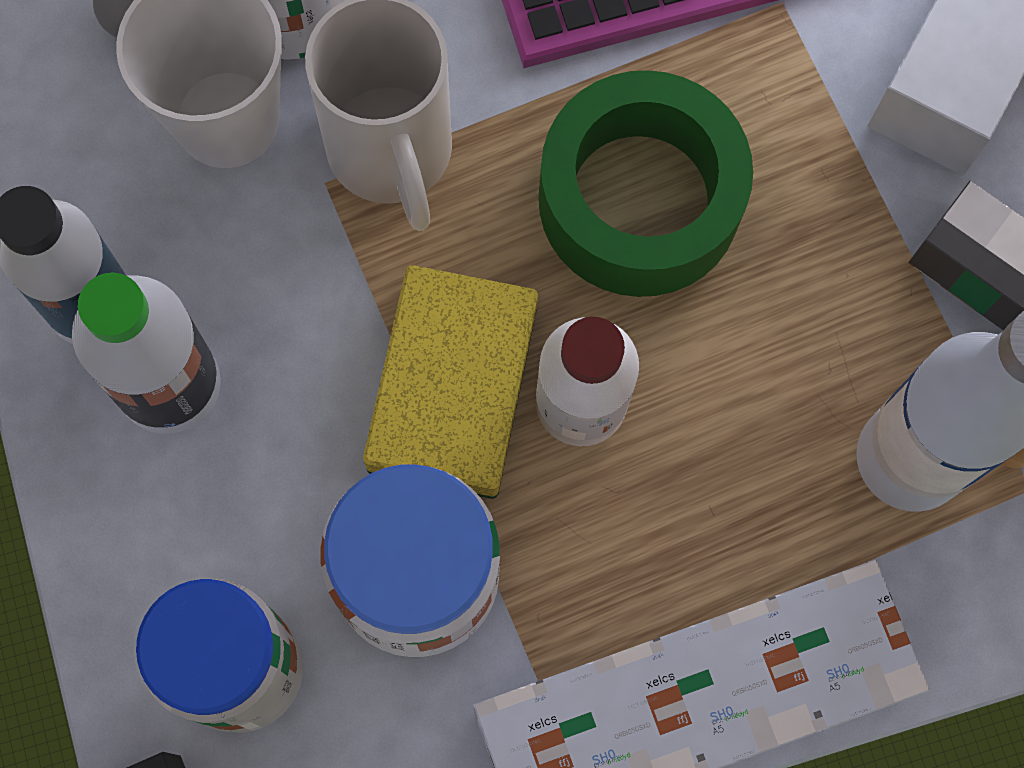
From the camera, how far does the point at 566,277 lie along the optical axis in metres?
0.95

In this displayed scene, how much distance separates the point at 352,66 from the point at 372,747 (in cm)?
36.1

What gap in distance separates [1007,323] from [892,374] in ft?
0.22

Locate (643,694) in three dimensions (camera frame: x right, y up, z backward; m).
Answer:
(0.063, -0.149, -0.828)

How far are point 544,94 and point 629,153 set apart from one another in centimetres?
5.9

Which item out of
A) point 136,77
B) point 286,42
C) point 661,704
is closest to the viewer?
point 661,704

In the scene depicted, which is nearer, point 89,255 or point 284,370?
point 89,255

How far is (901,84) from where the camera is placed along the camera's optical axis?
0.92 metres

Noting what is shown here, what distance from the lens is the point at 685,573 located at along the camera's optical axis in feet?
2.99

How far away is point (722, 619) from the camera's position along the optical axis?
83.7 centimetres

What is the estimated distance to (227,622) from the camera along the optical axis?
0.78 meters

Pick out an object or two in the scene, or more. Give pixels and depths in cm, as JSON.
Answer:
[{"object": "cup", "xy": [206, 73], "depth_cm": 96.9}]

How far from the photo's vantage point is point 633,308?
3.103 feet

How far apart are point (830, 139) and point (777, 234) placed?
65 millimetres

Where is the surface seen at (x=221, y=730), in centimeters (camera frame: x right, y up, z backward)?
(-14.7, -17.5, -87.4)

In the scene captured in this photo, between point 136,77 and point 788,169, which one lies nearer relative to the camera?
point 136,77

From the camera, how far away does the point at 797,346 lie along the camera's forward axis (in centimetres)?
94.2

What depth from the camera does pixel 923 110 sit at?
3.032 feet
